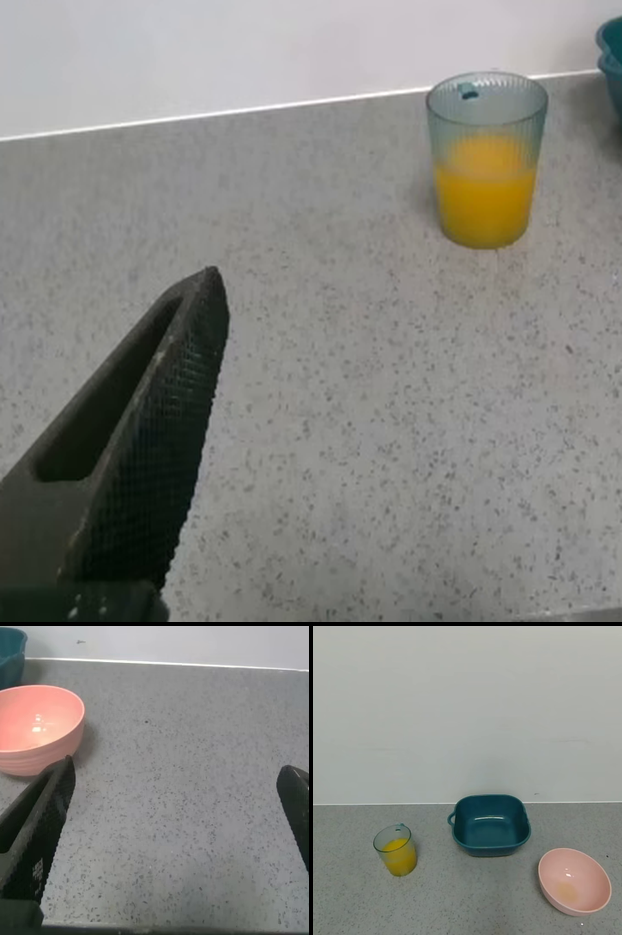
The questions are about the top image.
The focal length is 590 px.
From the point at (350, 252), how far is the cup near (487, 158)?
12.0 cm
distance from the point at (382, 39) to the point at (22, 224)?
38.6 cm
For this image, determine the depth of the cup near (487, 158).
38.1 cm
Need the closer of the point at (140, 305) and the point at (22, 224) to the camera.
the point at (140, 305)
